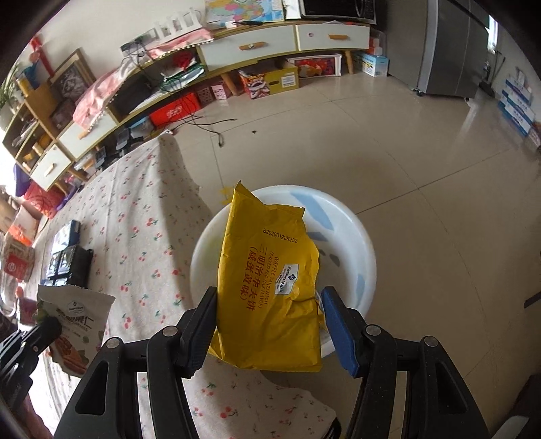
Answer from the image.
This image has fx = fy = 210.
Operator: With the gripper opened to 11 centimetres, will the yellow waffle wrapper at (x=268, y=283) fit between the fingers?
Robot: yep
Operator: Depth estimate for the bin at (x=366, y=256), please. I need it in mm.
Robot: approx. 180 millimetres
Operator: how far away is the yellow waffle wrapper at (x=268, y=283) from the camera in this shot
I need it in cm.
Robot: approx. 11.8 centimetres
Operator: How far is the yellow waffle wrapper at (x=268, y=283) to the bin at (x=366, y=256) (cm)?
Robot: approx. 11.0 centimetres
